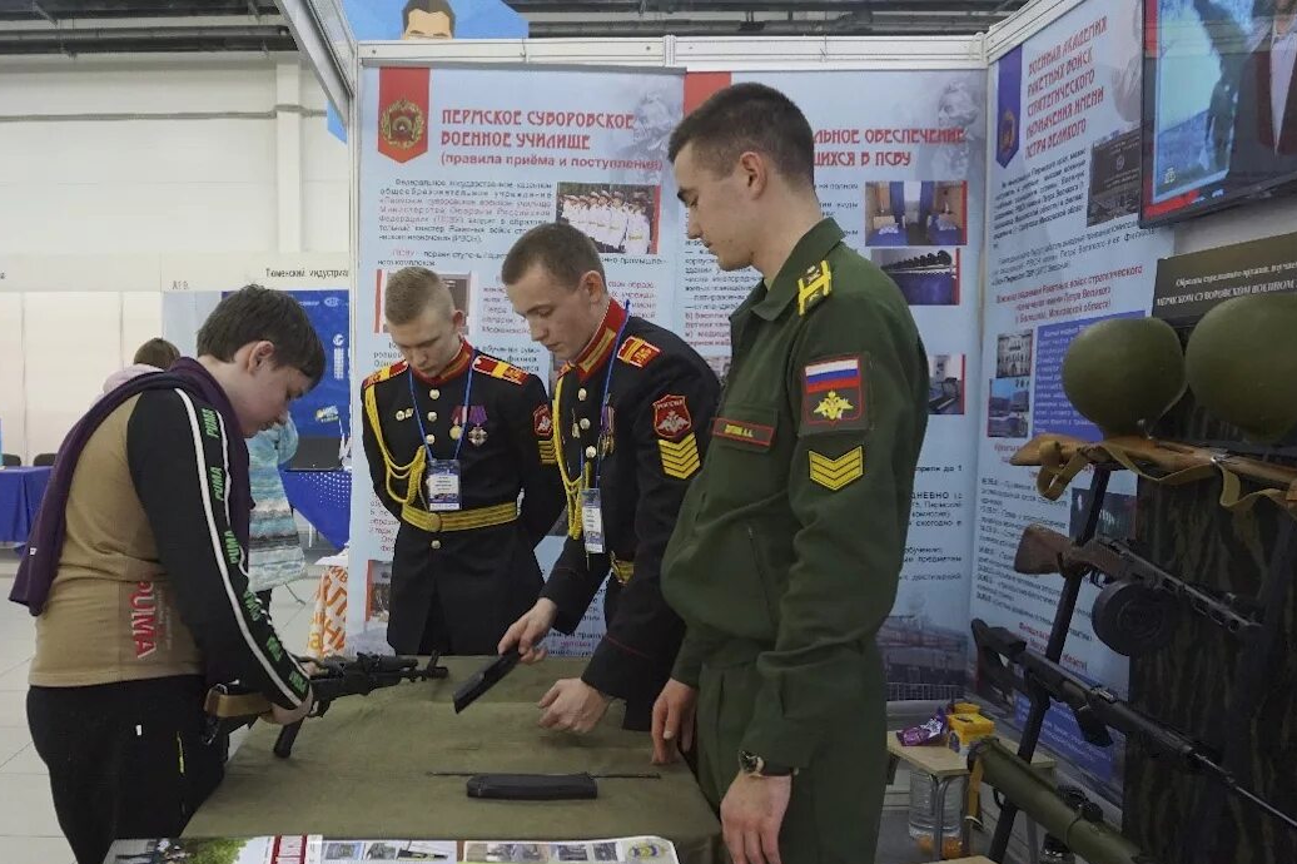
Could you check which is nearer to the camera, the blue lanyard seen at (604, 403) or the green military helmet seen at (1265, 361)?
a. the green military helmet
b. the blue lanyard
a
